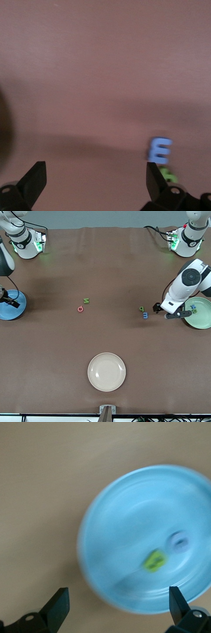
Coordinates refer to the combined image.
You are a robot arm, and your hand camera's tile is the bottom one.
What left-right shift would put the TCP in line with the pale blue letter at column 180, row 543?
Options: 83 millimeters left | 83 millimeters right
83 millimeters right
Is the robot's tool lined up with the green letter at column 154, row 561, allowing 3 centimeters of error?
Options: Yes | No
No
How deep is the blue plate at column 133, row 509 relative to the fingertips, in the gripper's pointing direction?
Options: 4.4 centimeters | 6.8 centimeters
6.8 centimeters
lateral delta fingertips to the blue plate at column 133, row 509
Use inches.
0.6 inches right
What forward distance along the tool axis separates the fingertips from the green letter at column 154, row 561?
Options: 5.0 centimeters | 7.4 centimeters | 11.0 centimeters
7.4 centimeters
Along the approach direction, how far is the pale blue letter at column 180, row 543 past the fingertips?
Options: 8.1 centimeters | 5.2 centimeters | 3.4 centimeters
8.1 centimeters
